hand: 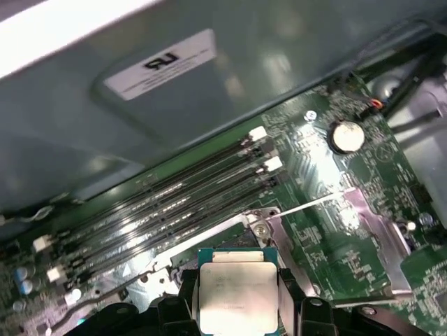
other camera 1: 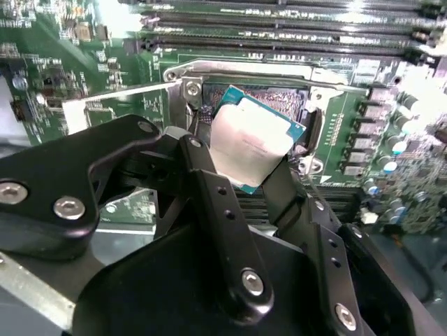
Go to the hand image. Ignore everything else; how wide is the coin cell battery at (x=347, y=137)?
That'd be about 0.024 metres.

